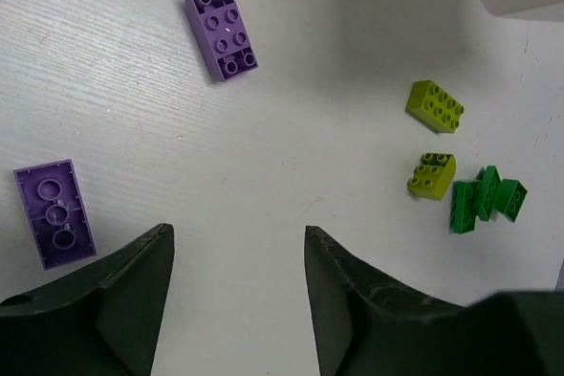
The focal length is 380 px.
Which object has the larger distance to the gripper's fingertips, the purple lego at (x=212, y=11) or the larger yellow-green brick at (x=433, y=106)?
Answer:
the larger yellow-green brick
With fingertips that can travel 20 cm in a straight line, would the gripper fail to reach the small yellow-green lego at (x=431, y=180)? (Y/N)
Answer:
Y
